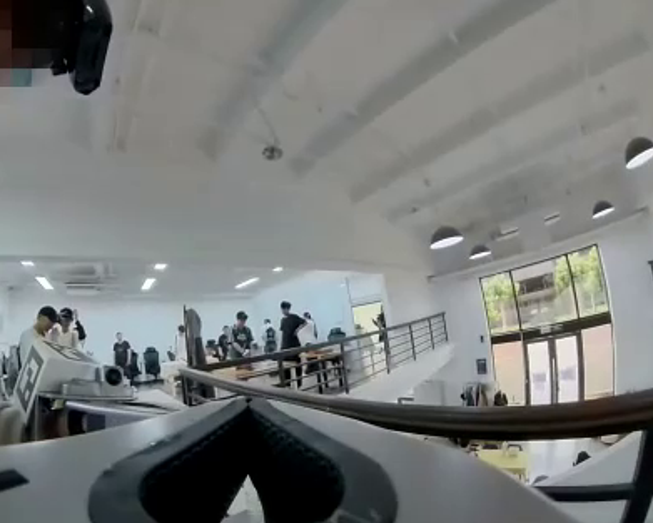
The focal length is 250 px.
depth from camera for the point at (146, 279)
531 cm.
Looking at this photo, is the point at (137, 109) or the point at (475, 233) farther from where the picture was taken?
The point at (475, 233).
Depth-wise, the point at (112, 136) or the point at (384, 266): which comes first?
The point at (112, 136).
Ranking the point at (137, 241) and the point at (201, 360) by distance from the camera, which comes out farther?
The point at (201, 360).
